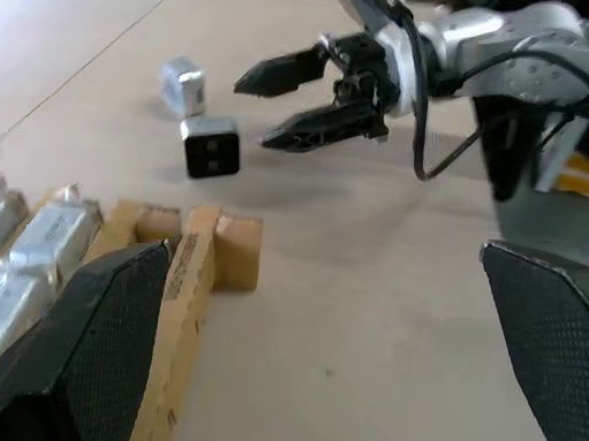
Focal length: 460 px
Query: How far is the surface at column 374, row 197 located from the surface at column 30, row 298?
Result: 8.8 in
Query: Range to the surface at column 193, row 435?
Result: 7.7 in
Query: Estimate the distance between the camera and the surface at column 23, row 238.
Result: 8.3 in
